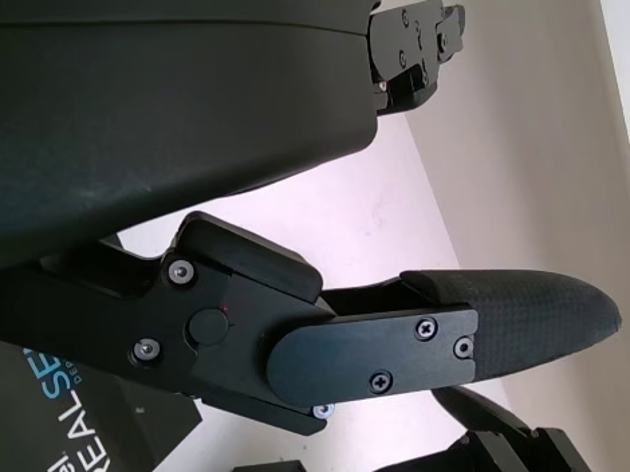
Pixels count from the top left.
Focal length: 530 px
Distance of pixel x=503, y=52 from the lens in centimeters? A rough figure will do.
38 cm
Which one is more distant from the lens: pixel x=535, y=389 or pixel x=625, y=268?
pixel x=535, y=389
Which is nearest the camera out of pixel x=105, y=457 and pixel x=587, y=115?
pixel x=105, y=457
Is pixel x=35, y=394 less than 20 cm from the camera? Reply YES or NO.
YES
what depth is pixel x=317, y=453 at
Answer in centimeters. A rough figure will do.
22 cm
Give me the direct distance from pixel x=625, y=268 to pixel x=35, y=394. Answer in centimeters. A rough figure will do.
44 cm
